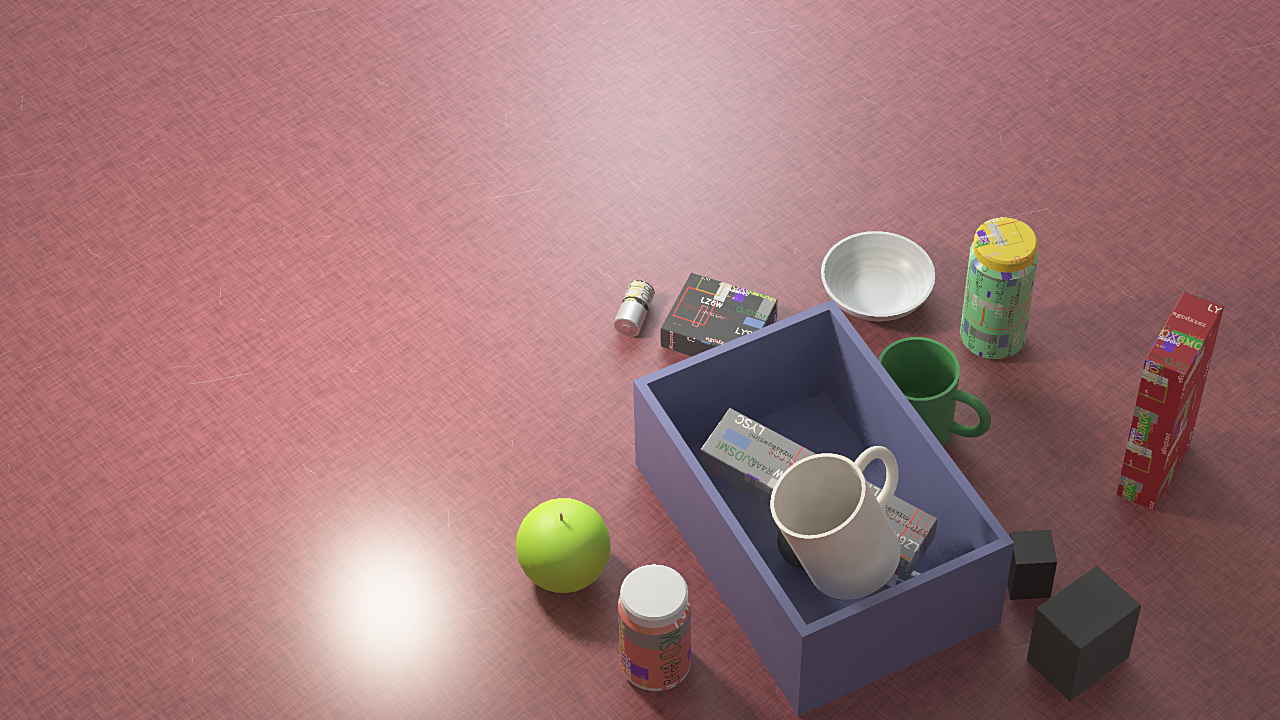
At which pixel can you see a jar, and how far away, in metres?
(999, 288), 2.295 metres

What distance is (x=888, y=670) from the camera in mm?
2155

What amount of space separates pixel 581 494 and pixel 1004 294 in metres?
0.422

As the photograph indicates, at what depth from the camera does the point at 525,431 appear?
2334mm

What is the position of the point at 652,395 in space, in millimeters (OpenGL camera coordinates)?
(11, -31, -2204)

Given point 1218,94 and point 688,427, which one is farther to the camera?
point 1218,94

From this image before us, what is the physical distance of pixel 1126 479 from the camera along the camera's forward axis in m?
2.253

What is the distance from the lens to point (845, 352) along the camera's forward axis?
2266mm

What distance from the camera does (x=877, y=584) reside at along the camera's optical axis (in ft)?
6.882

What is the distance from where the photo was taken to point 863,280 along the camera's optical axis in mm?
2438

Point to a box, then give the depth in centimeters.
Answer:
(1169,399), 214.9 centimeters

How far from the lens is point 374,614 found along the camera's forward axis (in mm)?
2208

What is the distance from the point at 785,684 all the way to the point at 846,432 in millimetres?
287

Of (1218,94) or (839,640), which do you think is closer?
(839,640)

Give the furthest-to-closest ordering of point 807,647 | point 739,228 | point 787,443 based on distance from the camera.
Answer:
point 739,228
point 787,443
point 807,647

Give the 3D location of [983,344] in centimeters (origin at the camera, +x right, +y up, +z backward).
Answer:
(31.8, 1.4, -235.9)

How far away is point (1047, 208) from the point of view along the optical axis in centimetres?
249.9

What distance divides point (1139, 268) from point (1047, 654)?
482 mm

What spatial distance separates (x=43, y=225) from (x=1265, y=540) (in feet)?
3.954
